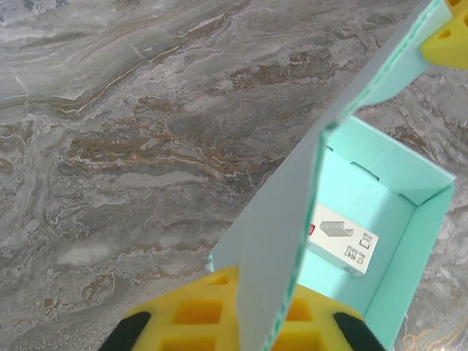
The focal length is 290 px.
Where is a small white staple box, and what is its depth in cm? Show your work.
Location: (338, 240)
Edges: (327, 260), (350, 220)
Size in pixels = √((350 − 327)² + (260 − 220)²) = 46 px
Actual size ≈ 3.3 cm
Distance = focal length × actual size ÷ size in pixels = 290 × 3.3 ÷ 46 = 20.8 cm
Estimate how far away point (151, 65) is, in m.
0.28
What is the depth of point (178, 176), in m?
0.23
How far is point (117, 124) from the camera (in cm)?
24.6
